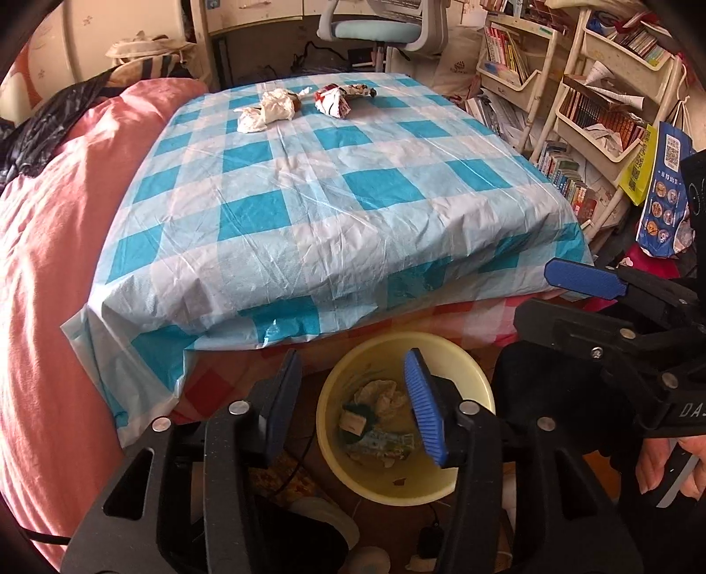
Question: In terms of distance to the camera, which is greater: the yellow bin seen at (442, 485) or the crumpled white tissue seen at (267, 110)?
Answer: The crumpled white tissue

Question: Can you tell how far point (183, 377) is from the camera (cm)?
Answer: 18.3 cm

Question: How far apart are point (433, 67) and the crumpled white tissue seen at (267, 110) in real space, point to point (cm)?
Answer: 89.3 cm

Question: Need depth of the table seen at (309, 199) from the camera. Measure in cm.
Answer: 20.8 cm

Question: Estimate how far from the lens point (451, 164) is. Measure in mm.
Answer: 248 mm

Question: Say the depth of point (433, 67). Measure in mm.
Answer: 767 mm

